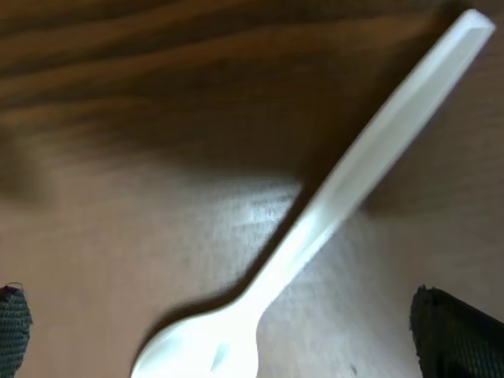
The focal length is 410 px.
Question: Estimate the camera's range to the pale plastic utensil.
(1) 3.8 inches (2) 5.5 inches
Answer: 2

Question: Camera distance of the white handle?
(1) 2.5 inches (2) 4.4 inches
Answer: 2

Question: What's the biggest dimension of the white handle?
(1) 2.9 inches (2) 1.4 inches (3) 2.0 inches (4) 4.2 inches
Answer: 4

